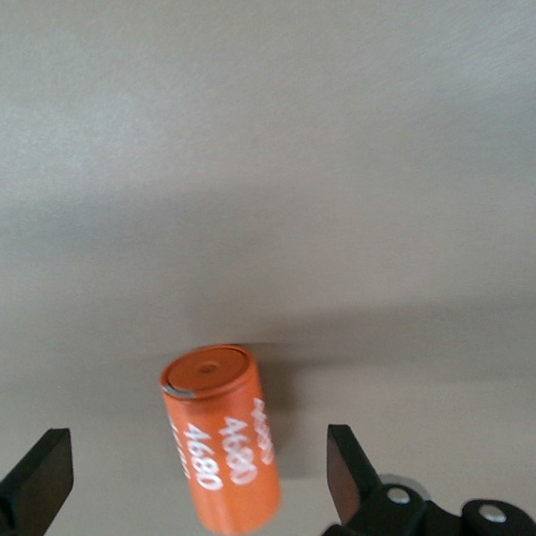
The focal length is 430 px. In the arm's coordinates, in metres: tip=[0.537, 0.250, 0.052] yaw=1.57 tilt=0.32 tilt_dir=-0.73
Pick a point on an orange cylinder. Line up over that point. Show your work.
Orange cylinder: pixel (211, 390)
Spot straight below the gripper: (217, 398)
Gap right in the image ≈ -0.003 m
Gap up in the image ≈ 0.003 m
Image right, in the arm's axes = (cos(yaw), sin(yaw)) = (cos(1.57), sin(1.57)) = (0.001, 1.000)
Image up, in the arm's axes = (-sin(yaw), cos(yaw)) = (-1.000, 0.001)
Move = gap right × image right + gap up × image up = -0.003 × (0.001, 1.000) + 0.003 × (-1.000, 0.001) = (-0.003, -0.003) m
Target = tip + move = (0.537, 0.250) + (-0.003, -0.003) = (0.534, 0.247) m
Distance to move = √((-0.003)² + (-0.003)²) = 0.004 m
Lined up to begin with (within 0.02 m)? 0.004 < 0.02, so yes
